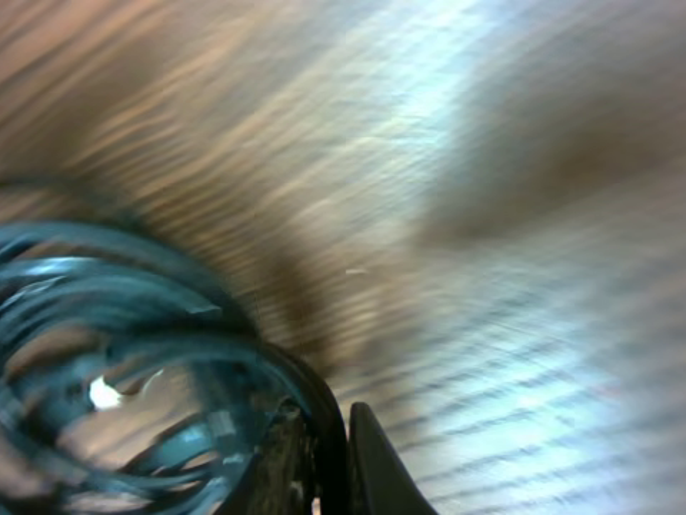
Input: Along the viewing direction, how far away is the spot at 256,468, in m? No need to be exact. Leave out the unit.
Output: 0.07
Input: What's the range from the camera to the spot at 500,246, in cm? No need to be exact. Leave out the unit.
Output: 12
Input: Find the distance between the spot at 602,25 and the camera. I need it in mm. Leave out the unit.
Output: 96
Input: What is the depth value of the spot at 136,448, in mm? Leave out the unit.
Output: 172
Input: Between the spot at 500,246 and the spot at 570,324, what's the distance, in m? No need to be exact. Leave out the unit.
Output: 0.03
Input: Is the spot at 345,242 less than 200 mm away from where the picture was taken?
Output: yes
